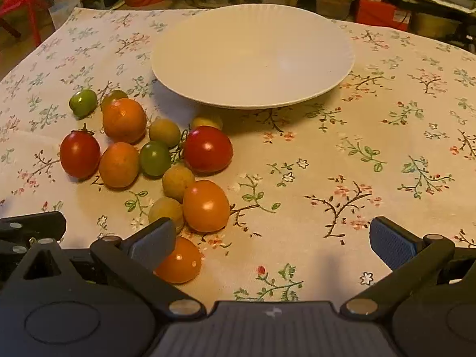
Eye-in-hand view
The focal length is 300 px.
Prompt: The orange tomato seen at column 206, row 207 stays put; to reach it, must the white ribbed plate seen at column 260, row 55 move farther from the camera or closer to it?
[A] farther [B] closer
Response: B

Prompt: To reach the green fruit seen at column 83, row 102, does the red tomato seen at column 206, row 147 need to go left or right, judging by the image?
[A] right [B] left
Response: B

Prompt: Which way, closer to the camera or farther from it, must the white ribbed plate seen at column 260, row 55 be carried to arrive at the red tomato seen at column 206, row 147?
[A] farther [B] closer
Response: B

